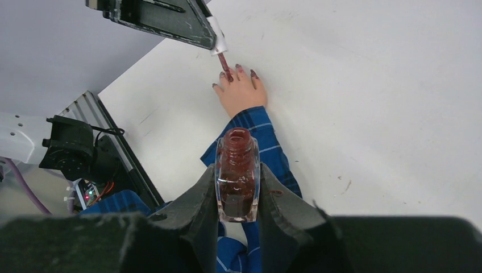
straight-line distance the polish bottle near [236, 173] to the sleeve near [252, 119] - 29.2 centimeters
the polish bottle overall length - 4.6 centimeters
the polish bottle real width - 2.0 centimeters
